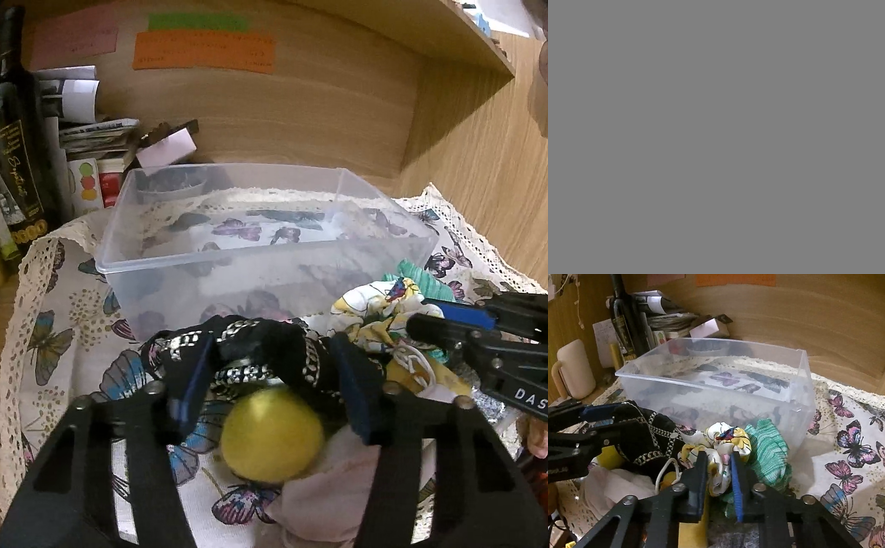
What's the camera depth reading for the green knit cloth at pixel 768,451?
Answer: about 117 mm
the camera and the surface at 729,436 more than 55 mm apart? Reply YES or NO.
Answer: YES
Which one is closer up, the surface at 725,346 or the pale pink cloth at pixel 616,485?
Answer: the pale pink cloth at pixel 616,485
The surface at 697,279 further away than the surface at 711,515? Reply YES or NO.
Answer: YES
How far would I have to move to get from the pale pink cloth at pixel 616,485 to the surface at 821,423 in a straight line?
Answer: about 255 mm
